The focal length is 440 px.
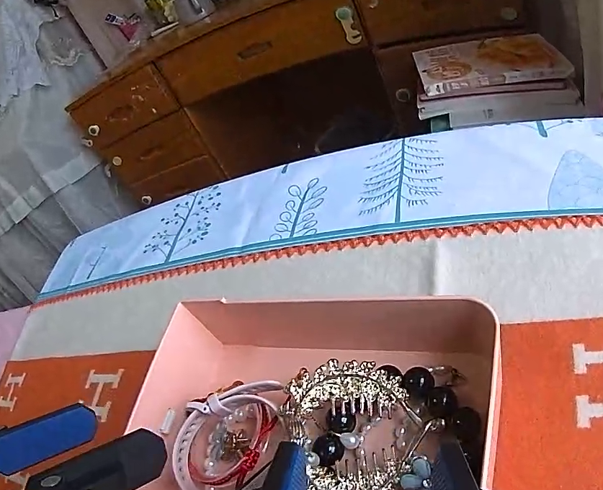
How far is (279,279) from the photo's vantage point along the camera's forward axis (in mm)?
301

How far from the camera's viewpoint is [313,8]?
850 mm

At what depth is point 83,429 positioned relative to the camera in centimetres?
17.3

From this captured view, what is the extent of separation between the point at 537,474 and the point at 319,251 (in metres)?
0.20

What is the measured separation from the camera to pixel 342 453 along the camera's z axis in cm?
18.3

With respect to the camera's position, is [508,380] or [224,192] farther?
[224,192]

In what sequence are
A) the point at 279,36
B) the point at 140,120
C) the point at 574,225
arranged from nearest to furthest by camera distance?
the point at 574,225
the point at 279,36
the point at 140,120

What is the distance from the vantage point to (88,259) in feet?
1.56

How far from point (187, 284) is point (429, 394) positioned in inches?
8.79

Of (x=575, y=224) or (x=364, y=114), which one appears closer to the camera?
(x=575, y=224)

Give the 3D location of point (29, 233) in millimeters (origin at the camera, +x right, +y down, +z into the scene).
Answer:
(-979, -99, 1376)

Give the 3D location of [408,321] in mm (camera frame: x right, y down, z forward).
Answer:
(49, 35, 197)

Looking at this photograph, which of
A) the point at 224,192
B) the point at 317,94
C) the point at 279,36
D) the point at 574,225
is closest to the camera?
the point at 574,225

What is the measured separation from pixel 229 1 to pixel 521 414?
132.6cm

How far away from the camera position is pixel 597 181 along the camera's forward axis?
0.25m

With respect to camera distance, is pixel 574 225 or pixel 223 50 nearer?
pixel 574 225

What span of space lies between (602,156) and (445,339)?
0.662 ft

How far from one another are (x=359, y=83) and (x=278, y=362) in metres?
1.05

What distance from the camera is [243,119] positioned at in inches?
49.96

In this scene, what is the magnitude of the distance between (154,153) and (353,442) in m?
1.18

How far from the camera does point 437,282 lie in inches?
9.62

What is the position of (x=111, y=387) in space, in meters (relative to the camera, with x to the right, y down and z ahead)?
(-0.150, 0.100, 0.305)

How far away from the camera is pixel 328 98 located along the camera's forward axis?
1.29 meters
